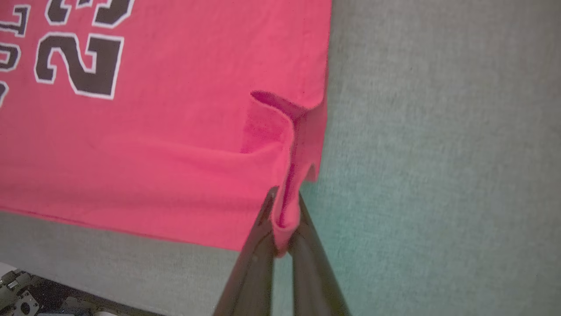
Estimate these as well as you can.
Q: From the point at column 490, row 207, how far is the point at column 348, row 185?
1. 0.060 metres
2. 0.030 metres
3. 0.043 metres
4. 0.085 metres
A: 4
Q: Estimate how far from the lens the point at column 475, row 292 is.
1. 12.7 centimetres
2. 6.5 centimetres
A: 1
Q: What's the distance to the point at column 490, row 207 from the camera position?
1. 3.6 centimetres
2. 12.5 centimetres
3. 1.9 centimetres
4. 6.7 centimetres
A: 2
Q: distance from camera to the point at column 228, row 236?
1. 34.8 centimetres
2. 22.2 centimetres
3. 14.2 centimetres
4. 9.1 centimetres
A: 3
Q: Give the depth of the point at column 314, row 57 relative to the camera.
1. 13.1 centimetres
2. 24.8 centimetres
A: 1
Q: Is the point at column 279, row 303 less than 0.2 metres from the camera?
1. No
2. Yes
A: 2
